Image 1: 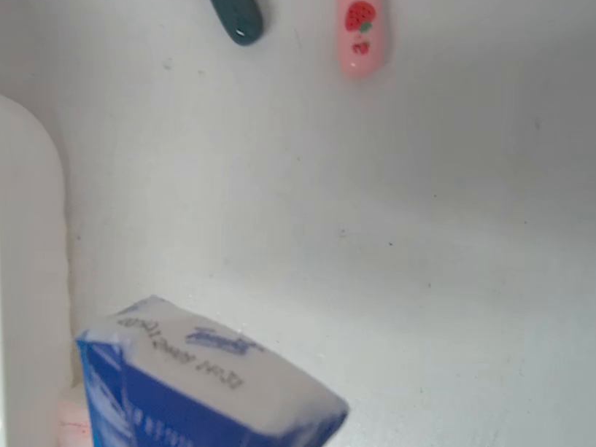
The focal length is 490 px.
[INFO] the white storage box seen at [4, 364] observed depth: 0.146 m
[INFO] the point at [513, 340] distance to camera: 0.190 m
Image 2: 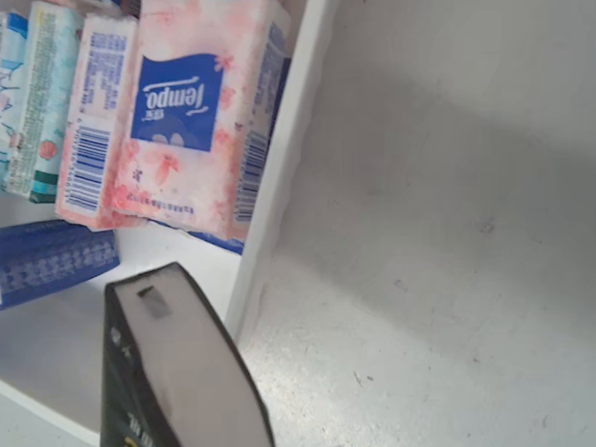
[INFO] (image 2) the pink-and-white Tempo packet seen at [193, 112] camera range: 0.151 m
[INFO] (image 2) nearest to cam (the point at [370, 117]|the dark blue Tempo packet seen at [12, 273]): the dark blue Tempo packet seen at [12, 273]
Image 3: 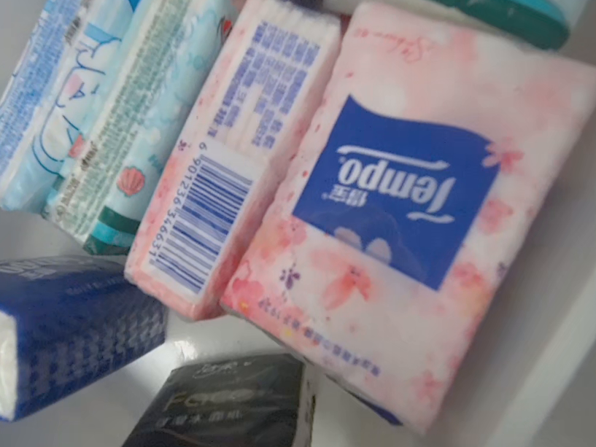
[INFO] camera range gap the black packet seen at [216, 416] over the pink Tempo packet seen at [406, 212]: 0.021 m
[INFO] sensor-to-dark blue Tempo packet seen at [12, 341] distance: 0.092 m
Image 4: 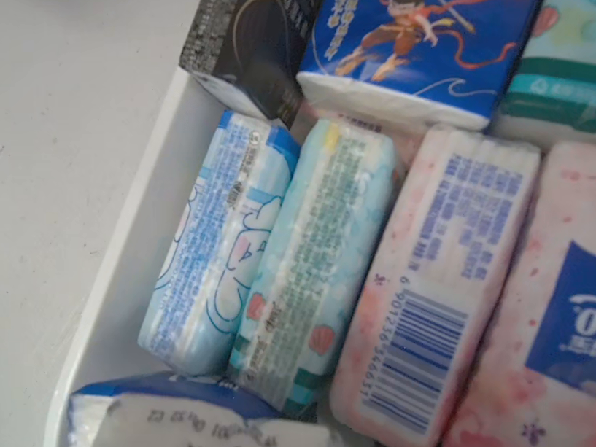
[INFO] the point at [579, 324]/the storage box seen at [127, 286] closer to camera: the point at [579, 324]
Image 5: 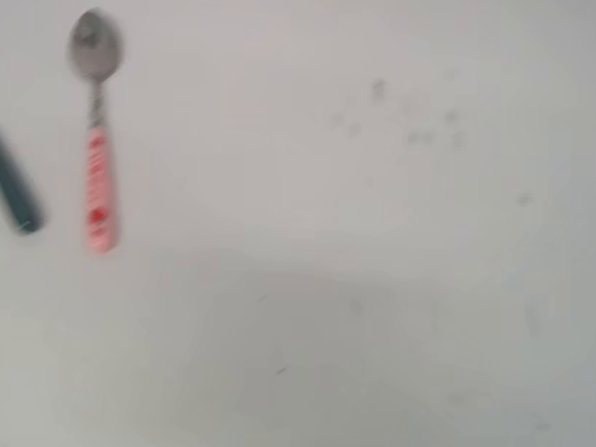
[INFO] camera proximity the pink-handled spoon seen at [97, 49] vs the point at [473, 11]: the pink-handled spoon seen at [97, 49]
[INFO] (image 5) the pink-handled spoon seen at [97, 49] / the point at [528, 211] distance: 0.292 m
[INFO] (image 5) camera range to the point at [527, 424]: 0.280 m
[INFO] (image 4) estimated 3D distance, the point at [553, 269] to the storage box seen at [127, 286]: 0.107 m
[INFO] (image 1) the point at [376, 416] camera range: 0.196 m
